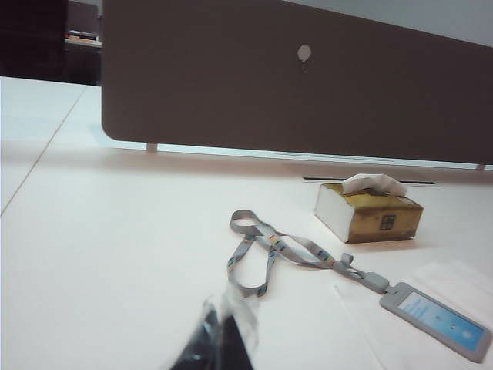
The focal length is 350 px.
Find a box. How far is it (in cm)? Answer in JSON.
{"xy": [370, 217], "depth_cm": 52.9}
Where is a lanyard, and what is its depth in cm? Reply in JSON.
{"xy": [269, 250], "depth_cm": 47.0}
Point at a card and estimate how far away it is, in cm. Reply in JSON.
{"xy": [436, 321], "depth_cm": 39.1}
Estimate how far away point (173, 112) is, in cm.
74.3
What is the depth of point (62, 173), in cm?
60.2
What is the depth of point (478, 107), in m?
0.979
